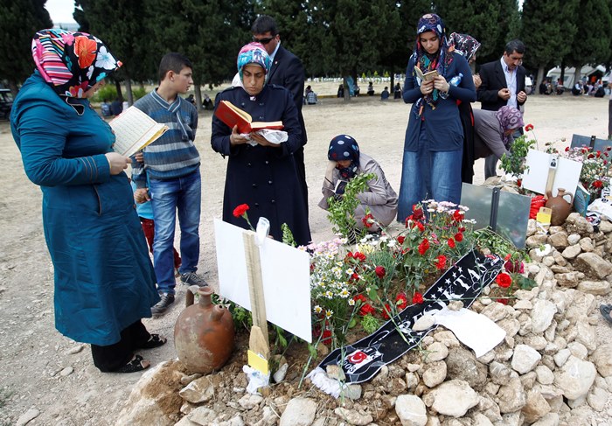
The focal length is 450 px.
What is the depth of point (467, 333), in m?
2.223
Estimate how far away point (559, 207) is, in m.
3.580
